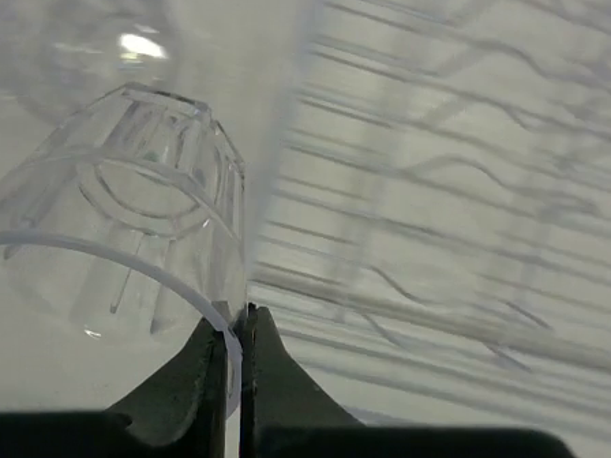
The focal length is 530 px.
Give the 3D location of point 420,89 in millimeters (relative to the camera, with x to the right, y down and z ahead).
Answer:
(72, -88, 345)

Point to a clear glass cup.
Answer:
[94,250]

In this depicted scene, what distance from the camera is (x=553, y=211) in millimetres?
365

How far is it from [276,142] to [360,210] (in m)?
0.071

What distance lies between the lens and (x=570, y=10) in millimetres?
345

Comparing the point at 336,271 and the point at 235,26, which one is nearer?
the point at 235,26

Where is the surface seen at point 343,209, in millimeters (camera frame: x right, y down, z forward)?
(24, -13, 353)

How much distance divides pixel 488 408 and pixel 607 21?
0.874ft

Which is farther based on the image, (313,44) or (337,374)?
(337,374)

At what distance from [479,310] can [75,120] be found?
0.295 m

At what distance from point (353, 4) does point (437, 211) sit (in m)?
0.141

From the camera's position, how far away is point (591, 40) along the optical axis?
13.75 inches

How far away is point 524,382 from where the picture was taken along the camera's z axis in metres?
0.383

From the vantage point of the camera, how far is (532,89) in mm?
351

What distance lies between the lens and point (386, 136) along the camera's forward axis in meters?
0.348

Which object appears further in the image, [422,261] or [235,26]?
[422,261]

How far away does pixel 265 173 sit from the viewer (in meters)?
0.346

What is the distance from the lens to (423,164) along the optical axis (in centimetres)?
35.3
